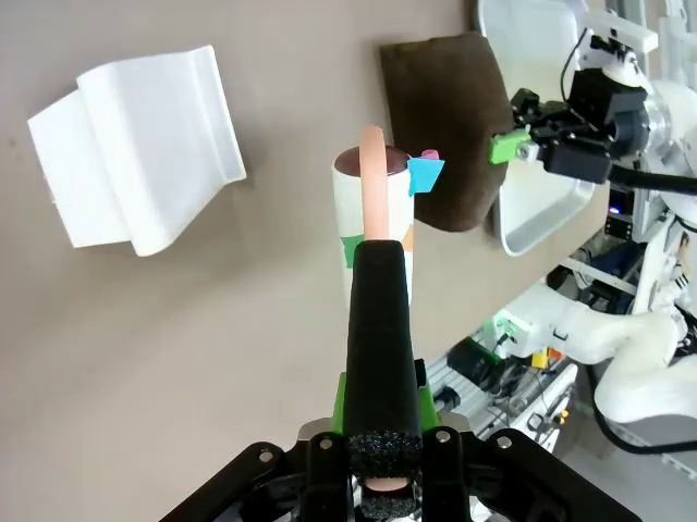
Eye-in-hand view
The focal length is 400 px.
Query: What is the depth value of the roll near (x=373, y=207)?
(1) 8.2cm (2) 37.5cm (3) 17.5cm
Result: 3
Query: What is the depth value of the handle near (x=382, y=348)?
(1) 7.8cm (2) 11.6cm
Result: 2
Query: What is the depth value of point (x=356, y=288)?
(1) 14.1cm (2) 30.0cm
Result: 1
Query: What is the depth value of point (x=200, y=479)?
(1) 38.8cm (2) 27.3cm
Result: 1
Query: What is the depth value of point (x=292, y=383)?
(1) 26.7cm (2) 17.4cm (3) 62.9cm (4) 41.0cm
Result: 4
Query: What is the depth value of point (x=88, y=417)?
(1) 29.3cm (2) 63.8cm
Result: 1
